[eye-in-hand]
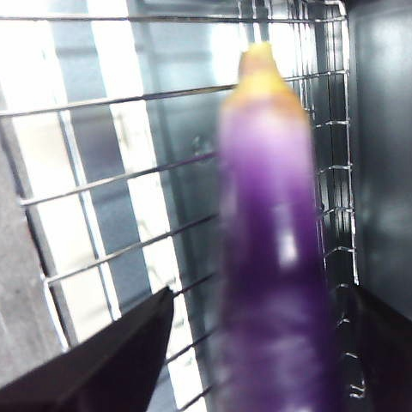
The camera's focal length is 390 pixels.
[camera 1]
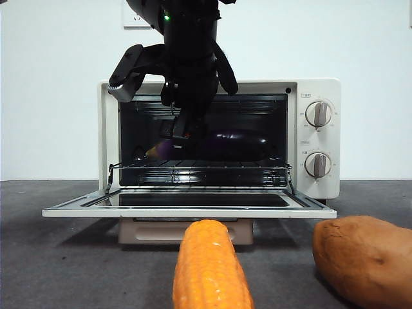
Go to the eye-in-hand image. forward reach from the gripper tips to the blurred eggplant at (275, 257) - 21mm
